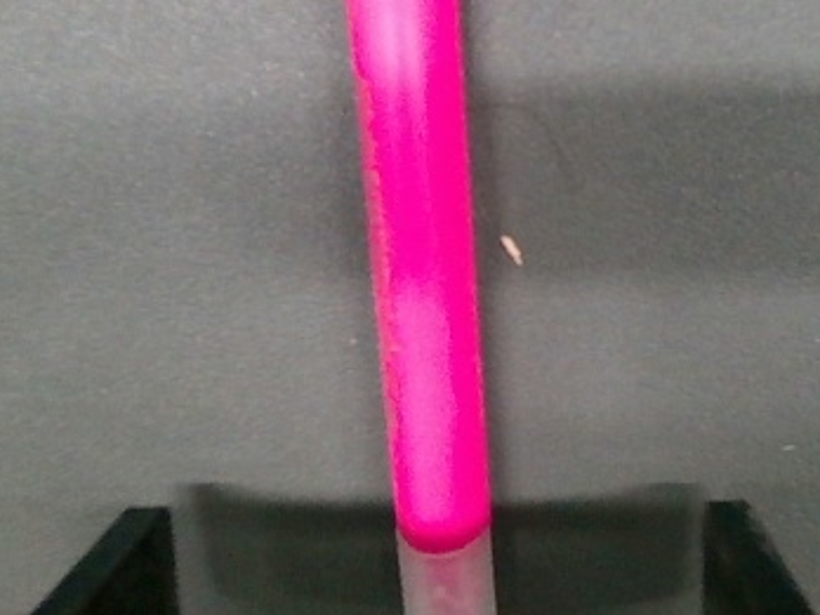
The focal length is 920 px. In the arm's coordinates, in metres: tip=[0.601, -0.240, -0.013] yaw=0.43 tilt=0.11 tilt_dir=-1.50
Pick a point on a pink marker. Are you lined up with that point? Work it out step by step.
Pink marker: at (425, 354)
Going straight down, the gripper lands at: (442, 565)
Offset right in the picture: about 0.001 m
Offset up in the picture: about 0.046 m
Picture right, in the arm's axes = (cos(yaw), sin(yaw)) = (cos(0.43), sin(0.43)) = (0.909, 0.417)
Picture up, in the arm's axes = (-sin(yaw), cos(yaw)) = (-0.417, 0.909)
Move = offset right * picture right + offset up * picture up = 0.001 * (0.909, 0.417) + 0.046 * (-0.417, 0.909) = (-0.018, 0.042) m
Target = tip + move = (0.601, -0.240) + (-0.018, 0.042) = (0.583, -0.198) m
Distance to move = sqrt((-0.018)^2 + 0.042^2) = 0.046 m
Lined up (within 0.02 m)? 0.046 >= 0.02, so no
